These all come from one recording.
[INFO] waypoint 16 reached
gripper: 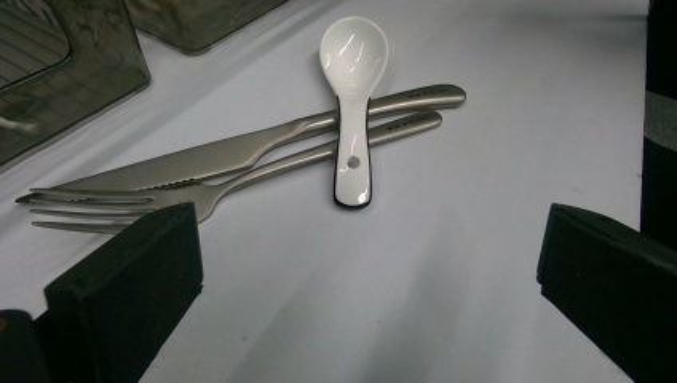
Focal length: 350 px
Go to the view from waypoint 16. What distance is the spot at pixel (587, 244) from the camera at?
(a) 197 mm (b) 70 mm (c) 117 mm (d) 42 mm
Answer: (b)
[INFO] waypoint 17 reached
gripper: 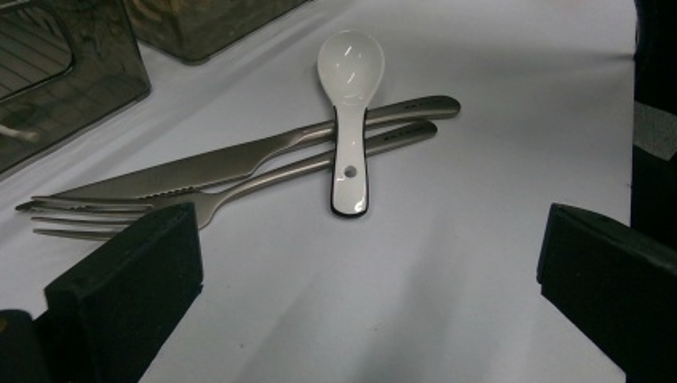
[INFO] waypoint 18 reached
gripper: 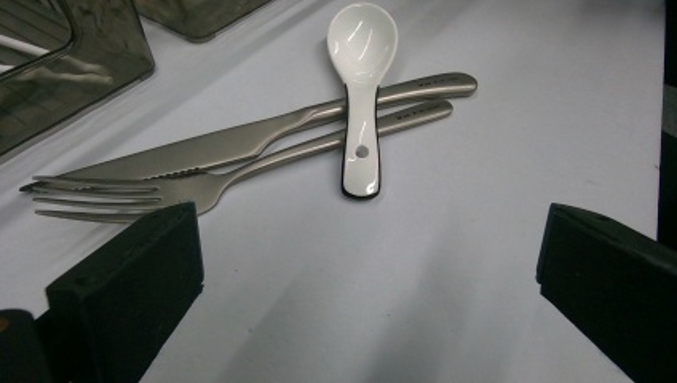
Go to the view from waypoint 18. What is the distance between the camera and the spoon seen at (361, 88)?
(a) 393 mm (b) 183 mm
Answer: (b)
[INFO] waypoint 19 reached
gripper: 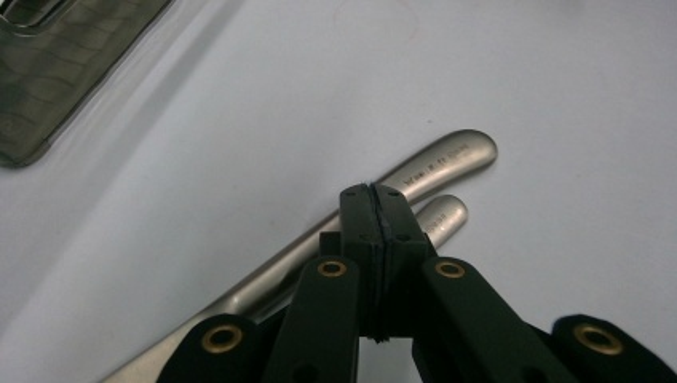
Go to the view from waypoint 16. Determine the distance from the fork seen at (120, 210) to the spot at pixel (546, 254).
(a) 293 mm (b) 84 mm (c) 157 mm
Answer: (c)
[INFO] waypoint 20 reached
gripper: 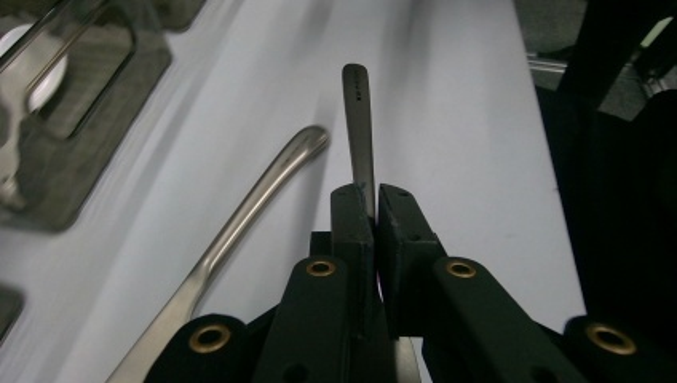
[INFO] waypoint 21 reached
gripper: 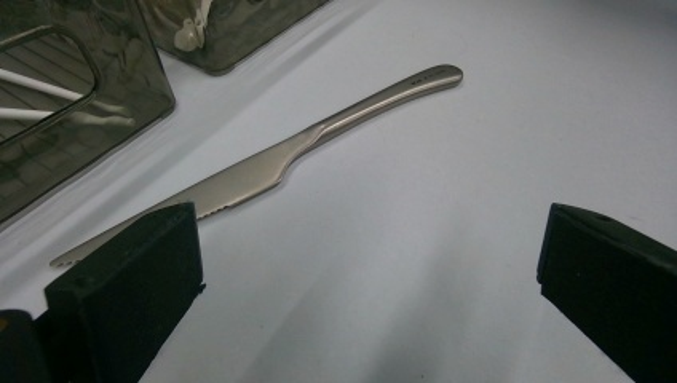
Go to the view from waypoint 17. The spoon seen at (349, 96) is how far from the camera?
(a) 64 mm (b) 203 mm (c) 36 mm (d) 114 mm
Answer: (b)
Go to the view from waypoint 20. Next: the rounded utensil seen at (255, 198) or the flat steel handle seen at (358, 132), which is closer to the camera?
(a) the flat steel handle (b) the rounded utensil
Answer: (a)
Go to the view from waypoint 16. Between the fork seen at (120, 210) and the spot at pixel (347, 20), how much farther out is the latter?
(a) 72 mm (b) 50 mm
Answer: (a)
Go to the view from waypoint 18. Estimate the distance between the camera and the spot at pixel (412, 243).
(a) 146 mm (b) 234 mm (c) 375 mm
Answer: (a)
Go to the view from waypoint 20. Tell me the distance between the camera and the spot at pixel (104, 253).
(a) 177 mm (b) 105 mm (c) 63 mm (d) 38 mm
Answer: (a)
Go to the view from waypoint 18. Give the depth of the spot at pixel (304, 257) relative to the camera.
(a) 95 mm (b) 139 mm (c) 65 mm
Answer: (b)
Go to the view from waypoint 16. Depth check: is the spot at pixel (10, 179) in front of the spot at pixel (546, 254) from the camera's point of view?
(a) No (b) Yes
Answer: (a)
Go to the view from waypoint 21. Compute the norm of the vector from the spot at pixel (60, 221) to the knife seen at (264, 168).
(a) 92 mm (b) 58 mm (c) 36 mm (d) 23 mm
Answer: (a)
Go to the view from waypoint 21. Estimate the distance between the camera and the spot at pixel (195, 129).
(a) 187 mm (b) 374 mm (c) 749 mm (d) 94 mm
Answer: (a)
